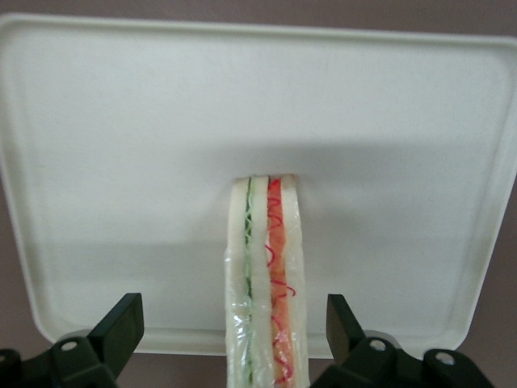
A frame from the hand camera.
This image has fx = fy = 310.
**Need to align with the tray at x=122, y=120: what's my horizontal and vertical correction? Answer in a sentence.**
Lining the jaws up with the tray requires a translation of 8.8 centimetres left and 9.7 centimetres up.

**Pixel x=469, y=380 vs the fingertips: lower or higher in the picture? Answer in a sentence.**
Pixel x=469, y=380 is lower in the picture.

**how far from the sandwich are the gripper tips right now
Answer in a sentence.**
The straight-line distance between the gripper tips and the sandwich is 3.7 centimetres.

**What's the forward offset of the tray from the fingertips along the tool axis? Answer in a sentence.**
Moving straight along its axis, the tool tip reaches the level of the tray after 8.1 centimetres.

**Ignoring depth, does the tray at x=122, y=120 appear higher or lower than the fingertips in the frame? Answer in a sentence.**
In the frame, the tray at x=122, y=120 appears higher than the fingertips.

